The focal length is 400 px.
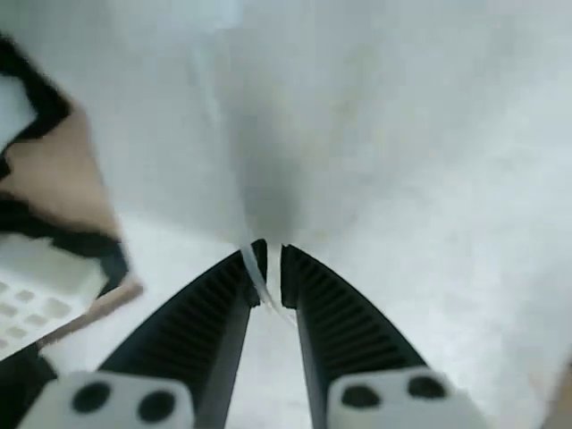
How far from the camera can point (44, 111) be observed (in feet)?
0.395

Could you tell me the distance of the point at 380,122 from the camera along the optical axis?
0.120 meters

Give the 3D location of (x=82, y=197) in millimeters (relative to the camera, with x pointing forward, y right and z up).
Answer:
(137, -72, 6)

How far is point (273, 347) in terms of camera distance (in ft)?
0.533

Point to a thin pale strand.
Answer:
(257, 284)

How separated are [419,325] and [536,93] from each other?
91 millimetres

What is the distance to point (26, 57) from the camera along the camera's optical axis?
0.113 metres

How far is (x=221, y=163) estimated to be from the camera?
0.130 meters

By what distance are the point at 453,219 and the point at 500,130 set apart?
3.2 cm

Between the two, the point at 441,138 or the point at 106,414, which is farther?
the point at 441,138

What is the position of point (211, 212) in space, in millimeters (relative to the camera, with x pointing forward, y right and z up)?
(139, -29, 1)

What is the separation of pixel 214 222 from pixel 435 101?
0.267ft

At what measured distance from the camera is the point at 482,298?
15.0 centimetres

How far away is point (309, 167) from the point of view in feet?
0.425

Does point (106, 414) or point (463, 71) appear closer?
point (106, 414)

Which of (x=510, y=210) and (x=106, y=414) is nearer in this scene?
(x=106, y=414)

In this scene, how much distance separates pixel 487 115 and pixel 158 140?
9.9 cm

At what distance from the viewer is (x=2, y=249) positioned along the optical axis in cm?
12.8
